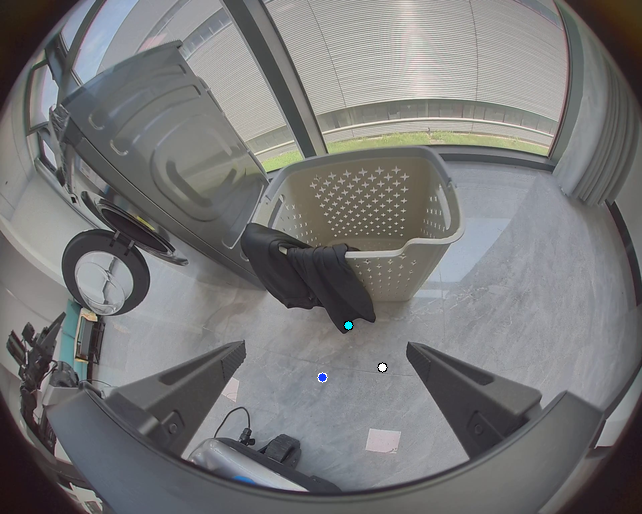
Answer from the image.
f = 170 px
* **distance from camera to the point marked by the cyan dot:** 19.0 inches
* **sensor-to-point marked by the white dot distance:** 16.8 inches
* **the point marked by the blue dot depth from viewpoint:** 18.2 inches
